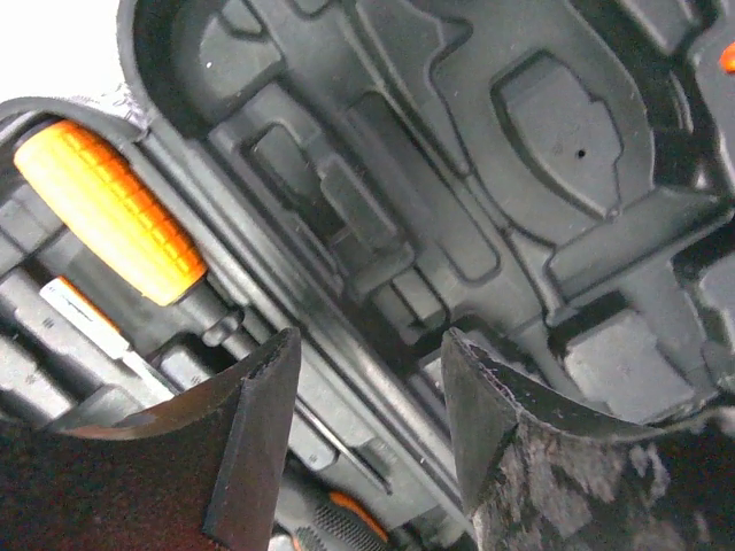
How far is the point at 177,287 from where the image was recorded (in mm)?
150

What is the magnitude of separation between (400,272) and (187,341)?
0.274 ft

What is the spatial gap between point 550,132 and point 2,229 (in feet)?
0.648

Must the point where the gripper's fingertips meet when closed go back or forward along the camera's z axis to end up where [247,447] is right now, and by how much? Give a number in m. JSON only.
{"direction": "back", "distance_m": 0.062}

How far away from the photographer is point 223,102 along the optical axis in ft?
0.479

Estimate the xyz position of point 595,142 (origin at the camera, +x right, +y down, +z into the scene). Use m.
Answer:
(0.071, -0.043, 0.141)

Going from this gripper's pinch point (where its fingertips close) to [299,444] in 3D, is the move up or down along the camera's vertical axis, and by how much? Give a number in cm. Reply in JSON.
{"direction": "down", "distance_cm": 4.8}

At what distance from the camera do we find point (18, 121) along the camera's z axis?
131 mm

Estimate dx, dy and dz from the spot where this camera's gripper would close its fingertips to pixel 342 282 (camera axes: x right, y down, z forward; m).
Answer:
(-0.009, -0.018, 0.008)

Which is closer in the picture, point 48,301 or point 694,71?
point 694,71

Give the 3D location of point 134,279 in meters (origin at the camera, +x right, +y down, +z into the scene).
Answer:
(-0.079, 0.000, 0.149)

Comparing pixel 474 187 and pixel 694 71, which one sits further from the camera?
pixel 474 187

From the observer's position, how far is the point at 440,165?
0.507ft

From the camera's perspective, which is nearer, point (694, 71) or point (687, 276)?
point (694, 71)

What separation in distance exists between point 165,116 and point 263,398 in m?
0.088

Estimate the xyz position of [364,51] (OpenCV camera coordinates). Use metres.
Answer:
(-0.002, -0.073, 0.141)

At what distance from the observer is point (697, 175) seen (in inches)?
5.37

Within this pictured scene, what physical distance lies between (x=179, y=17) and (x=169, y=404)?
0.119 meters

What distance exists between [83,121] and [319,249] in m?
0.079

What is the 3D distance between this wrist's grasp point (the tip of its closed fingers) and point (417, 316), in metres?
0.037

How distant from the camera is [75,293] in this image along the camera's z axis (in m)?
0.155

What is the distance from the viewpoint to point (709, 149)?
0.130 meters

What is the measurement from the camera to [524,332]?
17.8cm

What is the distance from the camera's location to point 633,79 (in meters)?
0.142

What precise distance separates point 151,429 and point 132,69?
4.16 inches

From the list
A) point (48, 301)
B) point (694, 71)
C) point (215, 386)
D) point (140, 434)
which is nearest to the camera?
point (140, 434)

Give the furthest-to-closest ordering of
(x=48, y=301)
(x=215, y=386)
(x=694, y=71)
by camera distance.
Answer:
(x=48, y=301)
(x=694, y=71)
(x=215, y=386)
